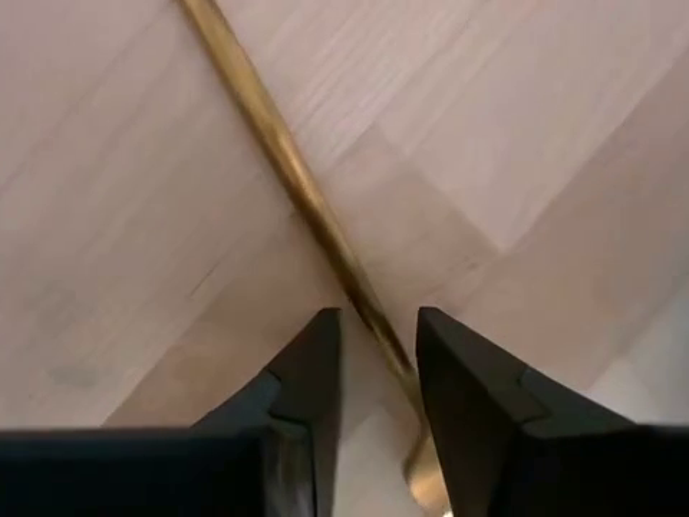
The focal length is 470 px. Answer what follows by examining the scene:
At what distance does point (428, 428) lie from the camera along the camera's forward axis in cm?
11.9

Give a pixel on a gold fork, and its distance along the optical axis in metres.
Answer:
[284,151], 0.099 metres

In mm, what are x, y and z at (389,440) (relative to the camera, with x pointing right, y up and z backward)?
(11, -46, -119)

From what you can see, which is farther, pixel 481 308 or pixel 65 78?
pixel 481 308

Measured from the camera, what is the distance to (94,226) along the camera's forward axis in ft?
0.305

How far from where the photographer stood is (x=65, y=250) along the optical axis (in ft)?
0.302

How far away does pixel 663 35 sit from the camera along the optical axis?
12.0 centimetres

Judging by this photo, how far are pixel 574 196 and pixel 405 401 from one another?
6.8 cm

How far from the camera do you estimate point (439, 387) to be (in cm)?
8.7

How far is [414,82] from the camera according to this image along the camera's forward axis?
0.346 ft

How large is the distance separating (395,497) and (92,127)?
0.373 feet

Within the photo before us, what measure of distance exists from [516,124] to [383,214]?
0.040 meters

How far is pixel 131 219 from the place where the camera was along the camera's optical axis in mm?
95

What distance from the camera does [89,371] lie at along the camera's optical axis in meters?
0.097

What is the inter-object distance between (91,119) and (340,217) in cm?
5.5

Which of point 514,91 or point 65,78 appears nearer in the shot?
point 65,78

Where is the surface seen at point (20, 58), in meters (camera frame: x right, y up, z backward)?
(-0.062, 0.038, -0.085)

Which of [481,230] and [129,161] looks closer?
[129,161]
